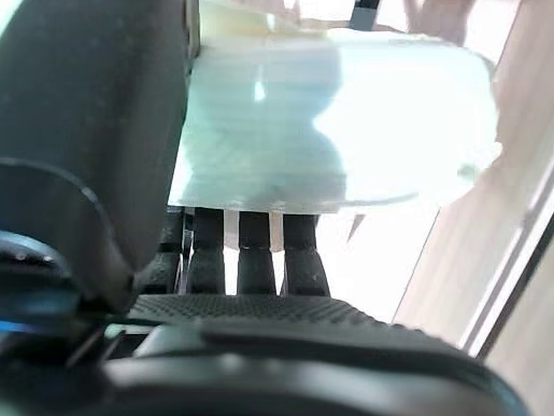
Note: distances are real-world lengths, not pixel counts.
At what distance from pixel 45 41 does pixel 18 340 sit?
0.051m

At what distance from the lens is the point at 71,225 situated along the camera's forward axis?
4.4cm

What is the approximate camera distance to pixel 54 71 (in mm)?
50

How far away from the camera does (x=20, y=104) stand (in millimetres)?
47

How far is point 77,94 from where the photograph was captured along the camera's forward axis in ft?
0.164

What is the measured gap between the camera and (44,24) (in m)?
0.053

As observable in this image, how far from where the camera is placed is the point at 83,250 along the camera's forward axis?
45mm

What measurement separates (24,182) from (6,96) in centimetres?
1.7

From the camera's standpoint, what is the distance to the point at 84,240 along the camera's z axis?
4.5cm

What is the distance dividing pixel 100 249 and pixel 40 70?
0.033 m

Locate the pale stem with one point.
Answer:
(337, 127)

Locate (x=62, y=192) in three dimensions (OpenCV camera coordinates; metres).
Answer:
(-0.032, -0.002, 0.045)

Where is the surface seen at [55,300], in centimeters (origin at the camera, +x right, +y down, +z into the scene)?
(-3.4, 1.4, 4.6)

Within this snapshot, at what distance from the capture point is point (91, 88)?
51mm
